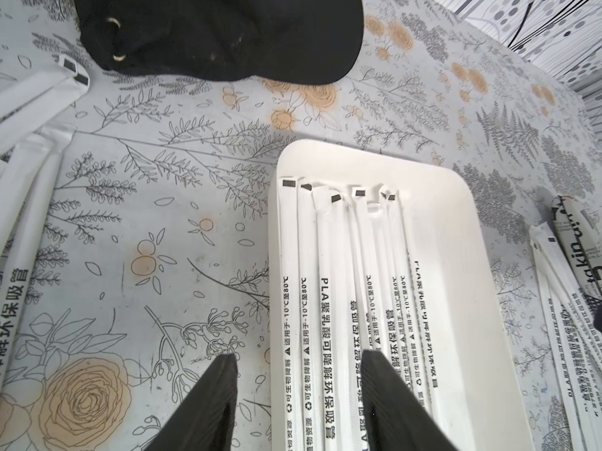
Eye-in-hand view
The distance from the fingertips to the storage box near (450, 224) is 8.5 in.
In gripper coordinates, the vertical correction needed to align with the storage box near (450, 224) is 1.5 in down.
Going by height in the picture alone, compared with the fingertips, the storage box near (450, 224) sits higher.
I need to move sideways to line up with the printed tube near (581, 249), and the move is 13.7 in right.
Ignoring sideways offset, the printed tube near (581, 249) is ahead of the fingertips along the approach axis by 8.4 in.
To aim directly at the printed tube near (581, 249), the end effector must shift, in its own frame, down.
